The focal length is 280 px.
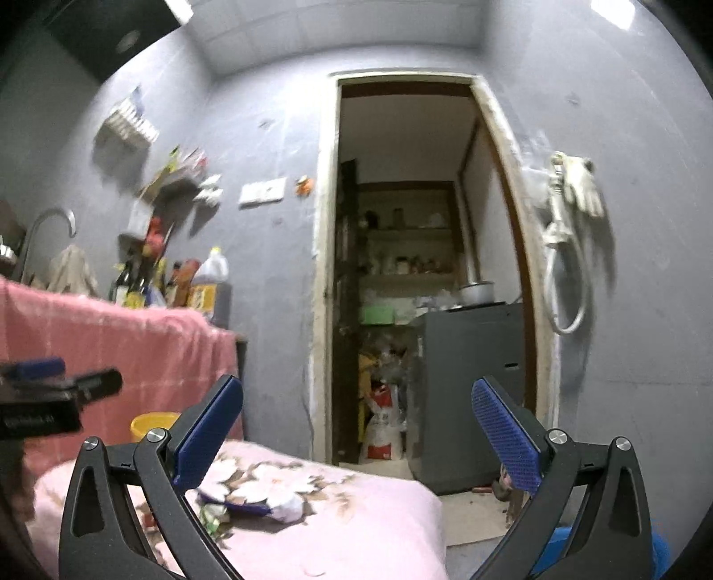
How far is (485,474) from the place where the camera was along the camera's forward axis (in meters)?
0.942

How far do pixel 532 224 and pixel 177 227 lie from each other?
4.397 ft

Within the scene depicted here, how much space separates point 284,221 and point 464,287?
3.038 feet

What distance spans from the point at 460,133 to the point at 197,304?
73.97 inches

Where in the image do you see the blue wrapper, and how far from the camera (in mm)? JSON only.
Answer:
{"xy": [243, 509], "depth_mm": 205}

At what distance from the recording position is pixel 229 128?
40.17 inches

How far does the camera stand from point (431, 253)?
83.19 inches

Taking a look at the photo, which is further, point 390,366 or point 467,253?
point 467,253

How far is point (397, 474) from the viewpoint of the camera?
1.247 meters

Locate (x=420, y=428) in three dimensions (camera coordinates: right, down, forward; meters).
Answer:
(0.301, 0.586, 1.099)

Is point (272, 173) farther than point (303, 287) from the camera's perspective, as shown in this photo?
Yes

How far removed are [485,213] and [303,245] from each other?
131.3 centimetres

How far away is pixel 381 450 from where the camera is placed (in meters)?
1.471

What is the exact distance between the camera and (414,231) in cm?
211.7

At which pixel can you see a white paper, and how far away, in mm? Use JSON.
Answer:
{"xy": [290, 509], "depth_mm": 218}

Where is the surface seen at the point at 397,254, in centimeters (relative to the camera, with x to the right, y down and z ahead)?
(35.3, -33.6, 215.0)

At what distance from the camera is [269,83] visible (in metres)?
1.084

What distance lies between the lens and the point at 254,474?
0.306 metres

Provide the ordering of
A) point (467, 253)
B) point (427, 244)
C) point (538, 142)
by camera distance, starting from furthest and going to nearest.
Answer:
point (427, 244)
point (467, 253)
point (538, 142)
